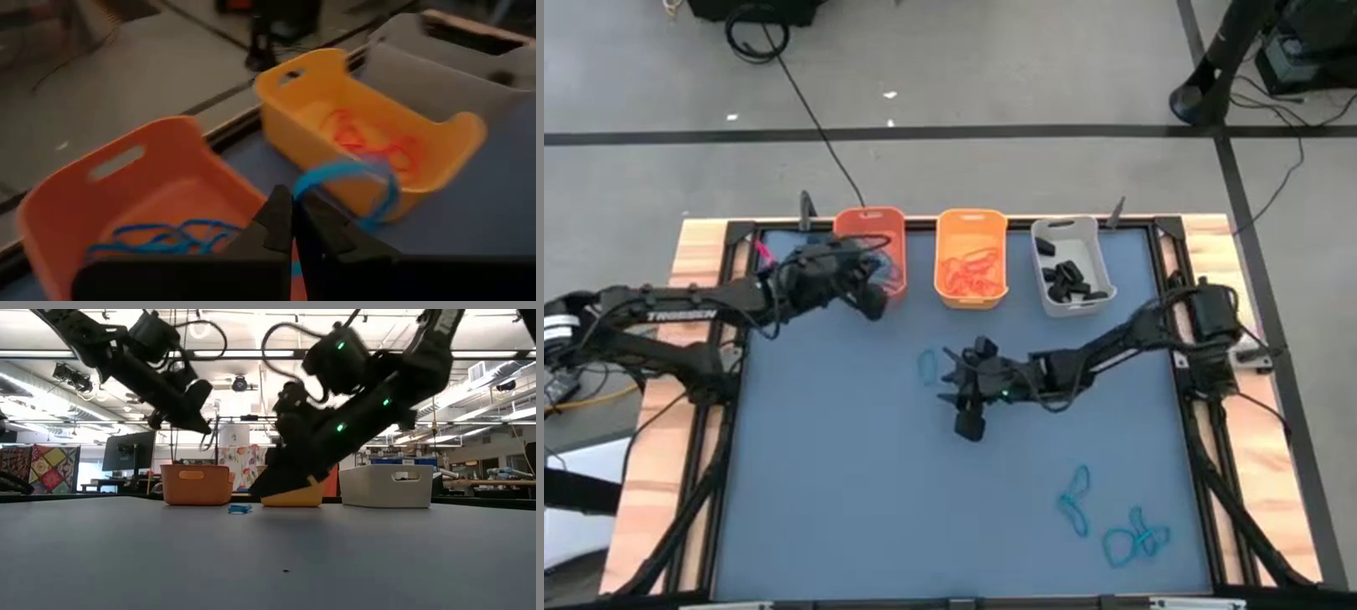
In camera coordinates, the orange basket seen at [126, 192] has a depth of 0.26 meters.
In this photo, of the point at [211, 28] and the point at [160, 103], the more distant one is the point at [211, 28].
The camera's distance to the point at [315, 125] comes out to 0.36 meters.
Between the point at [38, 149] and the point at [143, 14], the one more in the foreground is the point at [38, 149].
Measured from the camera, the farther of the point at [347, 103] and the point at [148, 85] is the point at [148, 85].
